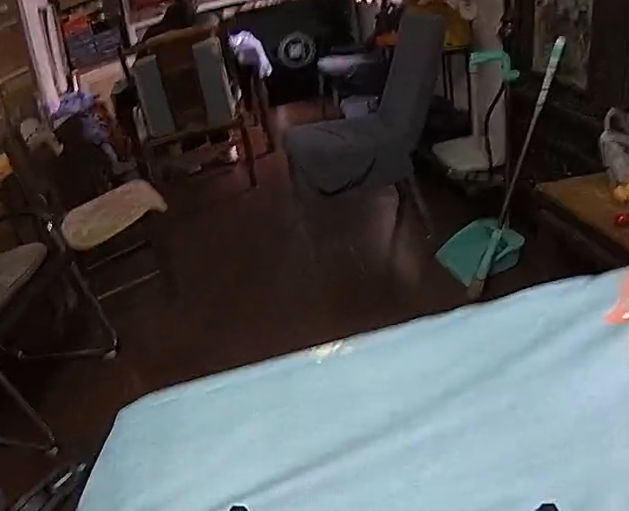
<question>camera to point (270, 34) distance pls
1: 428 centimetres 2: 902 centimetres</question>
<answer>1</answer>
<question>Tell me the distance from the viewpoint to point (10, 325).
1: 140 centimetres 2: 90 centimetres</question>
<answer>1</answer>
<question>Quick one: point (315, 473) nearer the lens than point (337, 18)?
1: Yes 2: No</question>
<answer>1</answer>
